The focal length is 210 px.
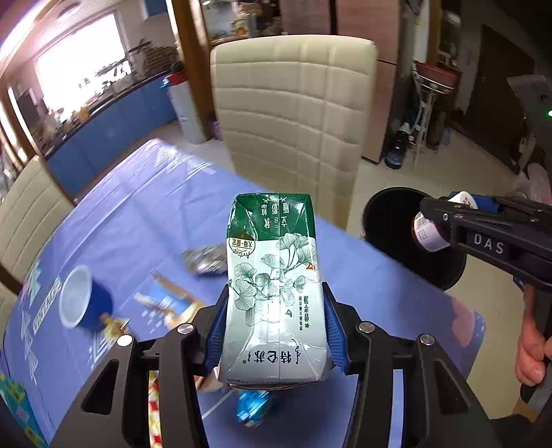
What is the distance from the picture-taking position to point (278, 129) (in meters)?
0.422

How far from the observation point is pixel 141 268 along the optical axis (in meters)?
0.238

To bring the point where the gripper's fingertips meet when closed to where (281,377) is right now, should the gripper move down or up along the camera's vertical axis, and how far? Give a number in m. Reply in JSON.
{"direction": "down", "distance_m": 0.028}

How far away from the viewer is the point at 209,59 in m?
1.152

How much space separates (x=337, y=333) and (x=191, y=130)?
86.90 inches

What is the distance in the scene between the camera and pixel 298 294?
0.100m

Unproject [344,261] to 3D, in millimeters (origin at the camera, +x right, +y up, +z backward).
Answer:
(73, -30, -218)

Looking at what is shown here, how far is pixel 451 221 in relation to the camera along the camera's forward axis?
11.6cm

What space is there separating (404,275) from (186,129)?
222.6 centimetres

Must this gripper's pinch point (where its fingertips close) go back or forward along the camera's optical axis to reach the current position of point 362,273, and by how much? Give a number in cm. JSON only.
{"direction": "forward", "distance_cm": 7.8}

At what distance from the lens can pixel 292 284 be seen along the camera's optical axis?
102mm

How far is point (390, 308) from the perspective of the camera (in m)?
0.182

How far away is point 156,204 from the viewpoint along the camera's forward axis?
0.303 meters

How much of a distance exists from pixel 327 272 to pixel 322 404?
13.4 centimetres

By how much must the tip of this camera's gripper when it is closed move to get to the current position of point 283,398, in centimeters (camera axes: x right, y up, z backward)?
(0.7, -11.1, -1.6)

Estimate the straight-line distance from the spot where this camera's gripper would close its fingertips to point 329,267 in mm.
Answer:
103

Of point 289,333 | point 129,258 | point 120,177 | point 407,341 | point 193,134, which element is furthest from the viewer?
point 193,134

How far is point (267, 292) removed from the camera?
10.0cm

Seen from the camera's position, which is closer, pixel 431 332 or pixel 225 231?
pixel 431 332

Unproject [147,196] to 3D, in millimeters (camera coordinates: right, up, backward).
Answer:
(-227, 66, -319)

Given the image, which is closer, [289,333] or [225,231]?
[289,333]

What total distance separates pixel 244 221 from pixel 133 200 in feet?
1.057

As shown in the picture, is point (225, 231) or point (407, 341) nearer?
point (407, 341)

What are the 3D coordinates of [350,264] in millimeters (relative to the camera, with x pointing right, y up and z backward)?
(79, -33, -216)

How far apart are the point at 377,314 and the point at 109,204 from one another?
1.591ft

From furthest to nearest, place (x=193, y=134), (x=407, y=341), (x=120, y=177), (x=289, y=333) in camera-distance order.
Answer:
(x=193, y=134)
(x=120, y=177)
(x=289, y=333)
(x=407, y=341)

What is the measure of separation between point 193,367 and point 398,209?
446mm
